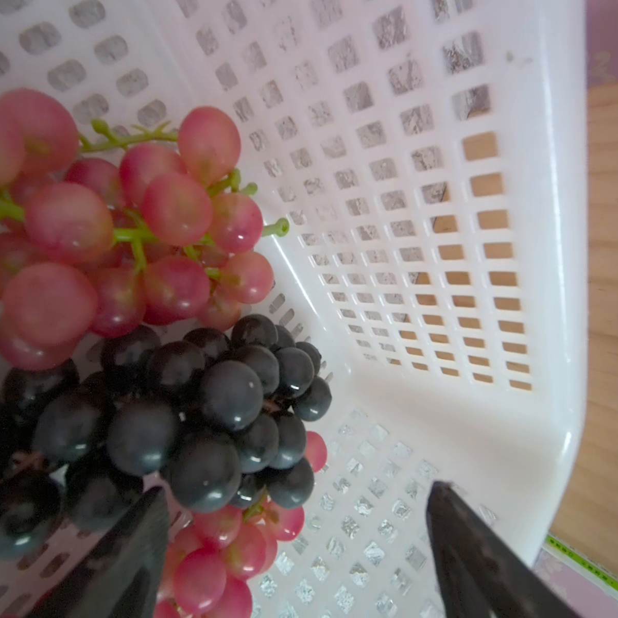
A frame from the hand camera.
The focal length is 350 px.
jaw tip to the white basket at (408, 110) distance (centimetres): 10.3
